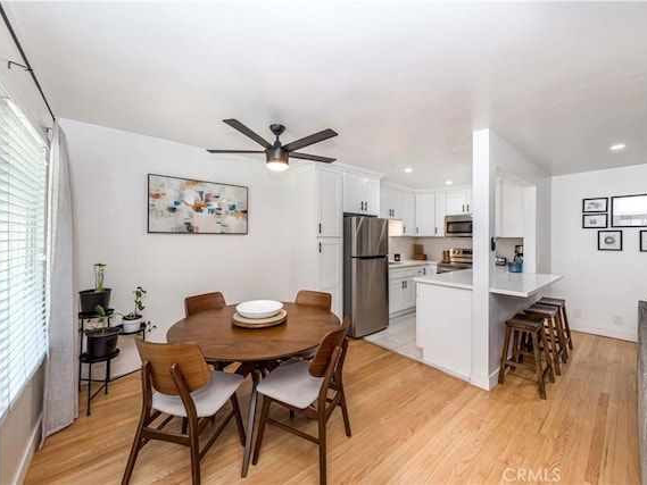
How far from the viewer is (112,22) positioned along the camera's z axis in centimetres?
137

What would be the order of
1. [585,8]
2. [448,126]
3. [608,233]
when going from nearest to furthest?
[585,8], [448,126], [608,233]

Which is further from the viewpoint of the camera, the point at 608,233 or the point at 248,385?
the point at 608,233

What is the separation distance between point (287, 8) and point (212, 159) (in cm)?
231

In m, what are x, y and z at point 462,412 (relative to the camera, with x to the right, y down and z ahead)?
(1.08, 1.32, 2.19)

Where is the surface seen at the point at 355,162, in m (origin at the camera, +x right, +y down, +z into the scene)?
(0.43, -1.04, 3.73)

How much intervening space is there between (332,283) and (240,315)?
1.75 m

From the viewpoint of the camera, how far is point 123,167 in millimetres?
2770

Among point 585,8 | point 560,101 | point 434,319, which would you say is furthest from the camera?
point 434,319

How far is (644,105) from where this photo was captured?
1988 millimetres

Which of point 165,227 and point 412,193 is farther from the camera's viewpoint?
point 412,193

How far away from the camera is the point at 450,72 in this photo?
1.67 metres

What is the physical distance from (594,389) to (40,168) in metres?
4.77

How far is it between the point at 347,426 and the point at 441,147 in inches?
108

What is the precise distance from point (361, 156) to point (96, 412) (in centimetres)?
340

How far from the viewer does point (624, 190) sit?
3.60 metres

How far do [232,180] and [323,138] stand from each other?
181 cm

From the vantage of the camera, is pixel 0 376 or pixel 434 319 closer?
pixel 0 376

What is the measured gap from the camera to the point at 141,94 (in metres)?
2.06

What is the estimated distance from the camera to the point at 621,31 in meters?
1.30

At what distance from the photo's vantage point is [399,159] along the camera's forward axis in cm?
351

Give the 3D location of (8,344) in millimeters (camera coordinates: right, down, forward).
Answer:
(-1544, 504, 1476)

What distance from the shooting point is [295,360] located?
83.8 inches
